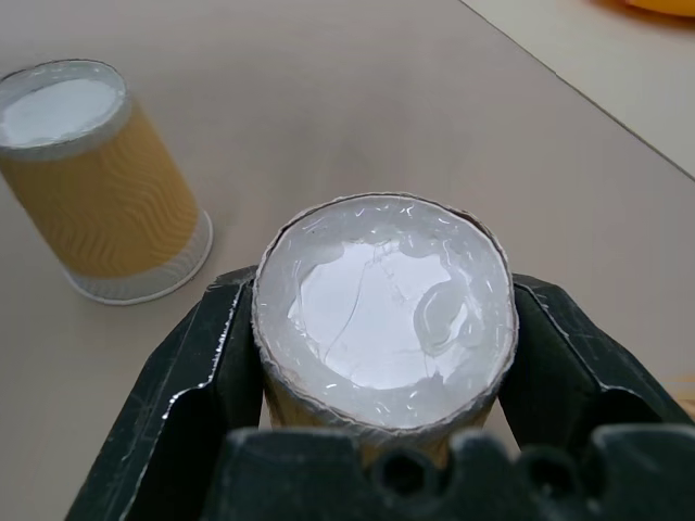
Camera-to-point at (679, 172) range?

25.2 cm.

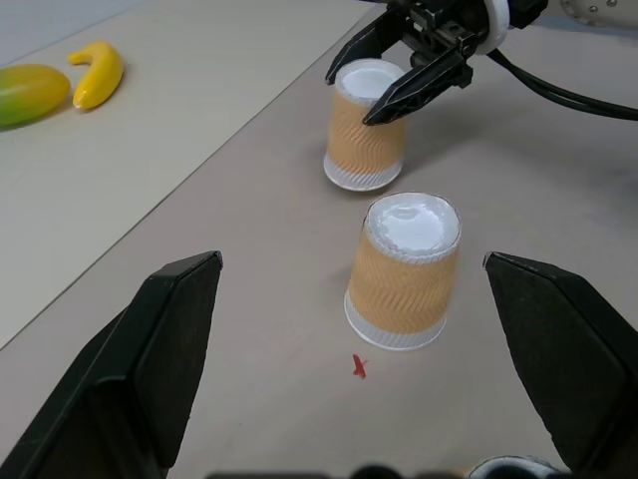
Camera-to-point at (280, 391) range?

23.4 cm.

